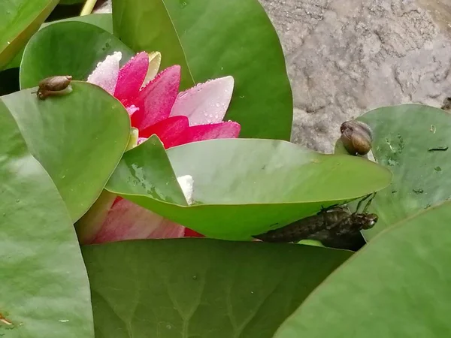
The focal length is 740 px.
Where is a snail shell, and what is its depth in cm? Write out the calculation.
Position in the image: (356, 137)
Edge pixels: (346, 121), (366, 153)
Apparent span = √((366 − 346)² + (153 − 121)²) = 38 px
Physical span ≈ 1.5 cm
Depth = focal length × physical span ÷ apparent span = 740 × 1.5 ÷ 38 = 29.2 cm
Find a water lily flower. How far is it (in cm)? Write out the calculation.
Position in the image: (163, 122)
Edge pixels: (119, 239), (178, 67)
Apparent span = √((178 − 119)² + (239 − 67)²) = 182 px
Physical span ≈ 6.5 cm
Depth = focal length × physical span ÷ apparent span = 740 × 6.5 ÷ 182 = 26.4 cm
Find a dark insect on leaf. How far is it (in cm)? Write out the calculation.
Position in the image: (324, 224)
Edge pixels: (253, 236), (375, 214)
Apparent span = √((375 − 253)² + (236 − 214)²) = 124 px
Physical span ≈ 4.5 cm
Depth = focal length × physical span ÷ apparent span = 740 × 4.5 ÷ 124 = 26.9 cm
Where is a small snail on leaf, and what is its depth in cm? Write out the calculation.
Position in the image: (54, 86)
Edge pixels: (34, 92), (71, 79)
Apparent span = √((71 − 34)² + (92 − 79)²) = 39 px
Physical span ≈ 1.3 cm
Depth = focal length × physical span ÷ apparent span = 740 × 1.3 ÷ 39 = 24.7 cm
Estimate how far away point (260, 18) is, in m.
0.327
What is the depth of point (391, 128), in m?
0.323
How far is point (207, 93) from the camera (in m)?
0.281
